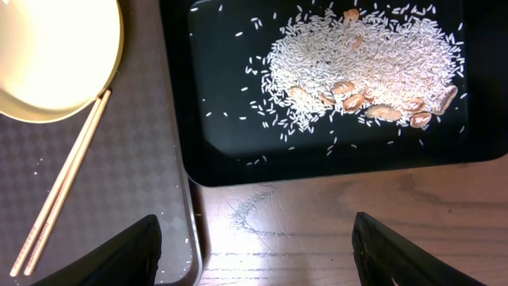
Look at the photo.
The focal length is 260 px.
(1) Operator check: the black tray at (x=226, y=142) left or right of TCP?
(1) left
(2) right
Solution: (1)
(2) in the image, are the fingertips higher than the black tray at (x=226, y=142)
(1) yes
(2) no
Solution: (2)
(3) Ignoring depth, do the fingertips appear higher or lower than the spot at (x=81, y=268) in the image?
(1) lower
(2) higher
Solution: (2)
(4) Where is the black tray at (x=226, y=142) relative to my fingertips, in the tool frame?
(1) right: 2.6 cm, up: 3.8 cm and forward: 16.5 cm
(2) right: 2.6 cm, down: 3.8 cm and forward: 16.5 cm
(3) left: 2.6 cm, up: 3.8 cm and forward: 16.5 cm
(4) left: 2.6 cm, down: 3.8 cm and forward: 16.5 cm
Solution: (4)
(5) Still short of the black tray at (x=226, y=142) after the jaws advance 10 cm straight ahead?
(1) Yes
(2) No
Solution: (1)
